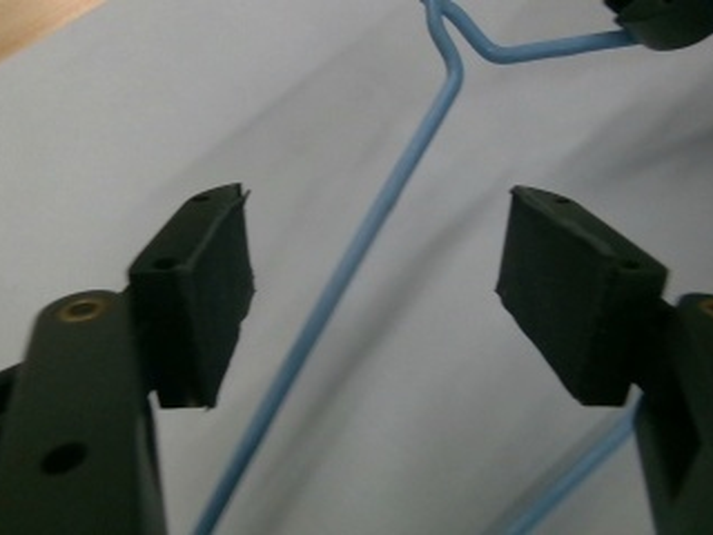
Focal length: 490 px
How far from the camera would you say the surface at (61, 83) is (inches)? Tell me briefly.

About 7.9 inches from the camera.

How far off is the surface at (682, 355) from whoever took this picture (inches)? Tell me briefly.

Around 2.9 inches.

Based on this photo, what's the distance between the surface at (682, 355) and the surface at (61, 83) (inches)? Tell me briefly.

Estimated: 9.2 inches.

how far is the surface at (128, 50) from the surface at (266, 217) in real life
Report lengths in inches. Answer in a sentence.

They're about 4.3 inches apart.

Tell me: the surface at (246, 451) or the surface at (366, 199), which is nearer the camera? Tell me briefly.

The surface at (246, 451), I think.

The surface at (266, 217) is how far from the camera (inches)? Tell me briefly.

Looks like 6.6 inches.

